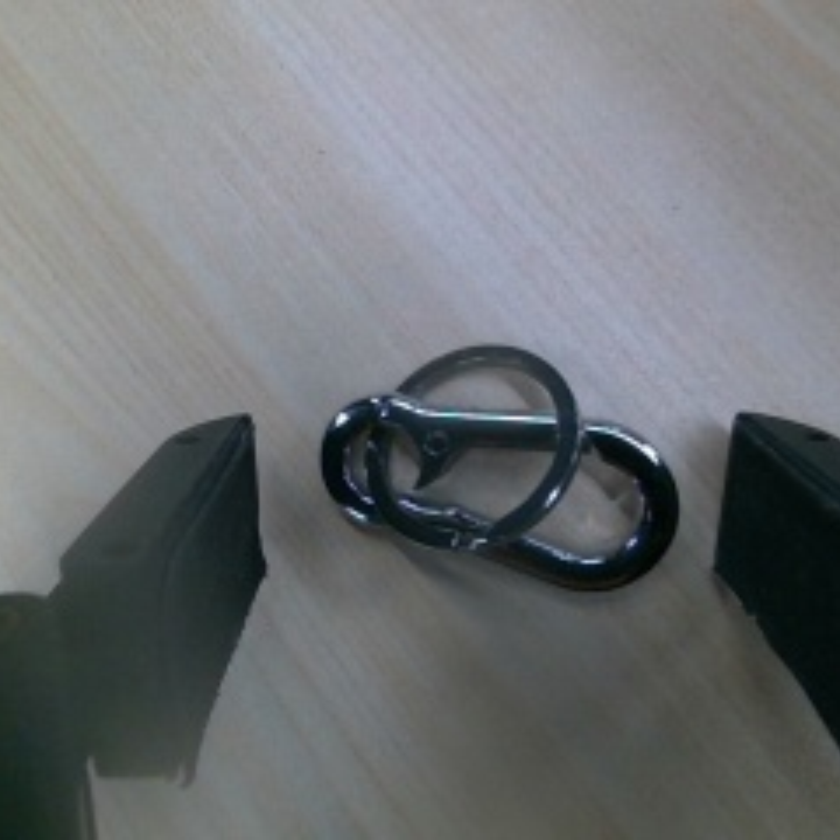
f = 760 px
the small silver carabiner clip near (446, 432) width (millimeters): 28
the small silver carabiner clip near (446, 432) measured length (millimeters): 47
